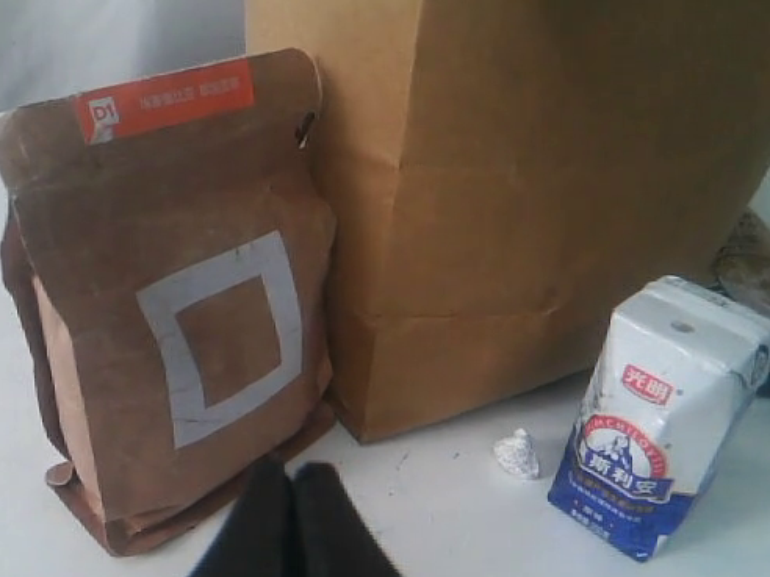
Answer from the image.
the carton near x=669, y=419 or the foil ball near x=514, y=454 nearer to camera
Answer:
the carton
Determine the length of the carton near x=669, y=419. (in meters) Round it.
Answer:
0.10 m
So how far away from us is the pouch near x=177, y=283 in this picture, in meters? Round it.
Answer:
0.25 m
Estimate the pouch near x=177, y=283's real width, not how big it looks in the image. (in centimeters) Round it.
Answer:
11 cm
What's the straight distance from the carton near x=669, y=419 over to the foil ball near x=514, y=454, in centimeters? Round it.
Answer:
7 cm
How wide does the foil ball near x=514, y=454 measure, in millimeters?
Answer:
16 mm
